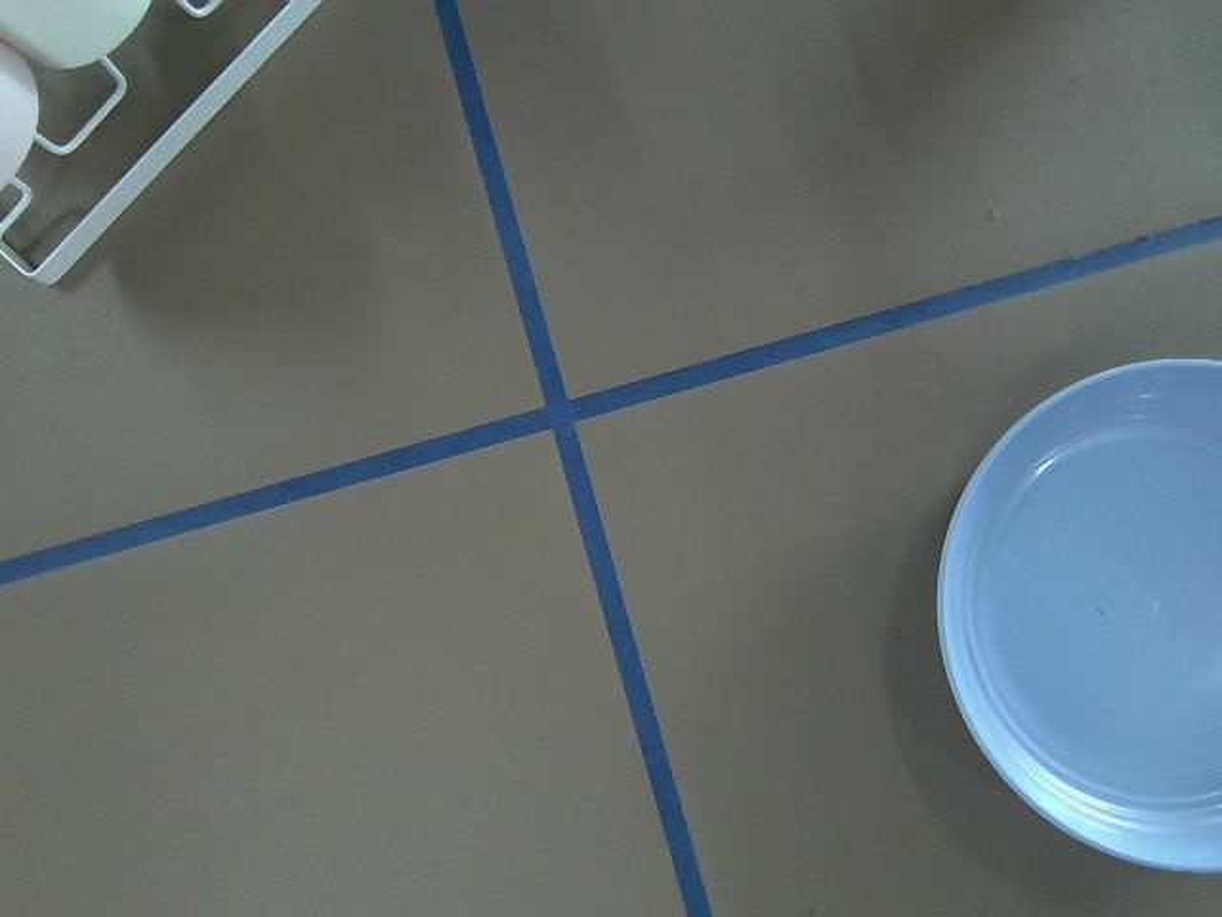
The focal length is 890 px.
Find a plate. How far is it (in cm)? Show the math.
Pixel: (1110, 614)
Endpoints: (1079, 383), (1079, 839)
Size in pixels = 839 − 383 = 456 px
Physical size ≈ 18.0 cm
Distance from the camera = focal length × physical size ÷ size in pixels = 890 × 18.0 ÷ 456 = 35.1 cm
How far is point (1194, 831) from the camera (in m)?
0.355
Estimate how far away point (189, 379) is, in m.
0.384
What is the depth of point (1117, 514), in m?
0.368
